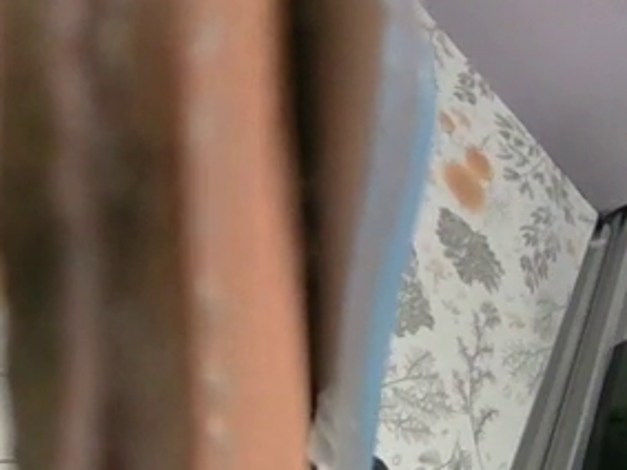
Input: The spot at pixel column 579, row 80 — depth? (in centimeters)
Output: 83.9
Input: Which is nearer in depth, the spot at pixel column 510, row 249 or the spot at pixel column 521, row 54?
Output: spot at pixel column 510, row 249
Input: Is the spot at pixel column 317, row 462 or the spot at pixel column 614, row 236 the nearer one?
Output: spot at pixel column 317, row 462
Input: What's the depth of the spot at pixel column 490, row 36 in this frame? (in centimeters)
Output: 83.6
Input: What distance is there between the spot at pixel column 317, row 462 and the spot at pixel column 532, row 154? (in centimeters)
Output: 72.5
Input: Compute the depth of the spot at pixel column 532, row 154 in camera coordinates. (in centimeters)
Output: 77.7
